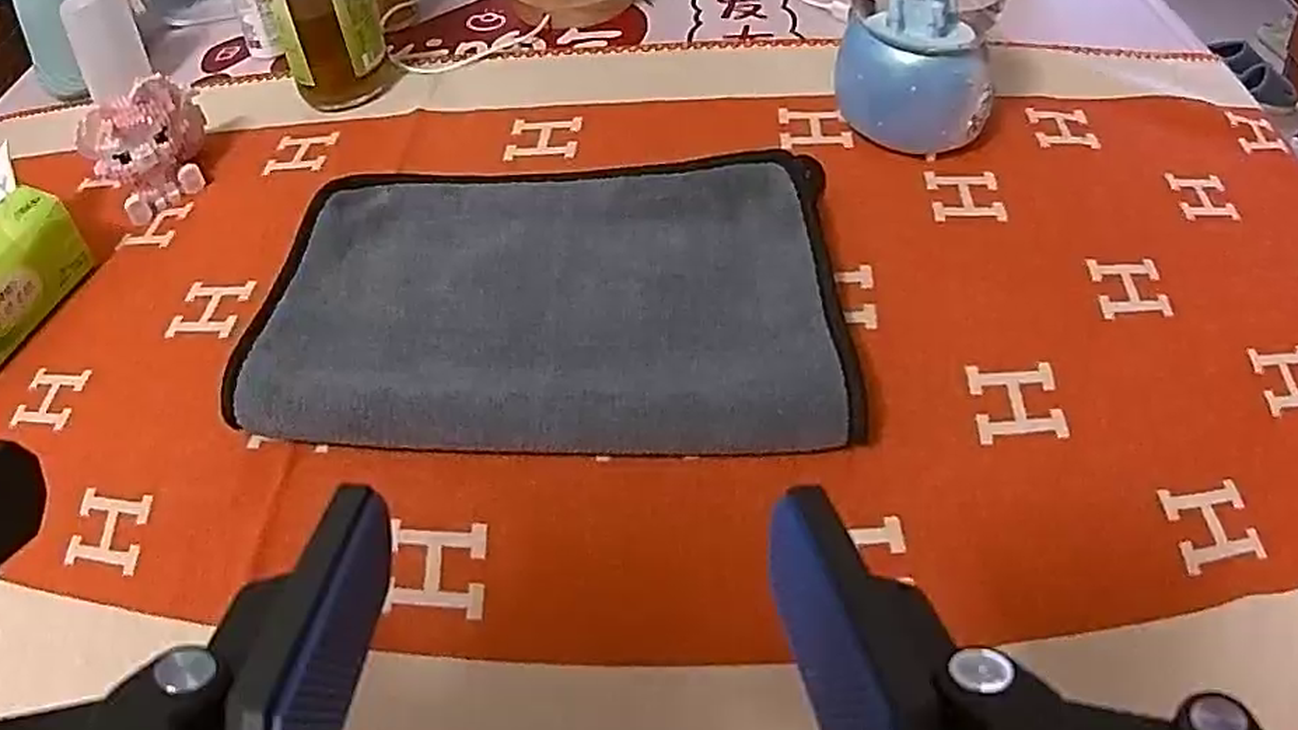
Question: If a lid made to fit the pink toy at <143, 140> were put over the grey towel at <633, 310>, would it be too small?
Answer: yes

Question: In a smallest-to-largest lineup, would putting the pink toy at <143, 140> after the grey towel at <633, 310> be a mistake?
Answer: yes

